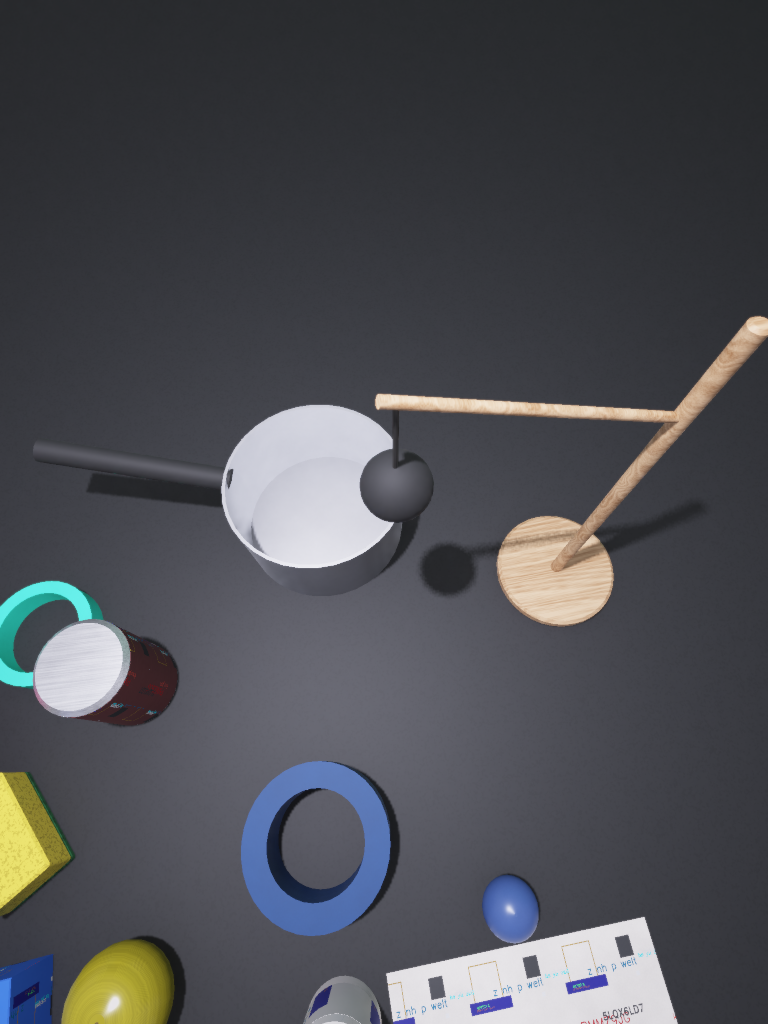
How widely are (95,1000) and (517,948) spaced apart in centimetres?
30.6

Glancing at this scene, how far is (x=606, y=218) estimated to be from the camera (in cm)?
77.7

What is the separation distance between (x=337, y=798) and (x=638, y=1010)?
273 mm

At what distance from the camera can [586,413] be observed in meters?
0.276

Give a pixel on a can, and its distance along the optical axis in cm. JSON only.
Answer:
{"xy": [104, 675], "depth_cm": 40.8}

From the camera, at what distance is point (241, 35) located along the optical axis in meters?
1.002

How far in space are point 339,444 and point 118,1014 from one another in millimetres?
485

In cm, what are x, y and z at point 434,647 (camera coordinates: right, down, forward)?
(4.9, 13.2, 52.2)

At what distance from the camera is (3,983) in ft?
1.233

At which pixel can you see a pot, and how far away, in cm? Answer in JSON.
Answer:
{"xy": [281, 494], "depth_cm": 59.0}

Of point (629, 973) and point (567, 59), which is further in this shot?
point (567, 59)

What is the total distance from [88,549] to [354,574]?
0.295 m

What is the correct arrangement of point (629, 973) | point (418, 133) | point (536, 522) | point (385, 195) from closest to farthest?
1. point (629, 973)
2. point (536, 522)
3. point (385, 195)
4. point (418, 133)

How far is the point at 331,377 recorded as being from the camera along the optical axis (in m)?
0.662

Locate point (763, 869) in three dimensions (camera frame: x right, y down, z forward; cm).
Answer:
(31.3, 29.5, 44.2)

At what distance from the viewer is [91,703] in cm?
40.0

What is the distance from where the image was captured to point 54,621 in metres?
0.538

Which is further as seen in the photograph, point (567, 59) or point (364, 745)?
point (567, 59)

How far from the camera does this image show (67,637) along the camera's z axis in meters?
0.421
